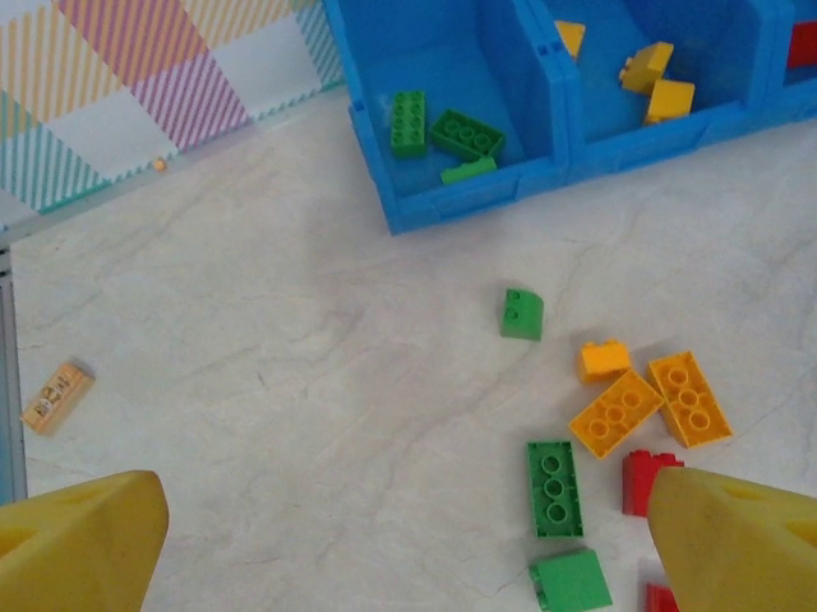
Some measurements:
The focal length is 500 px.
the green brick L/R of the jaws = right
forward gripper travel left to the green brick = 0.189 meters
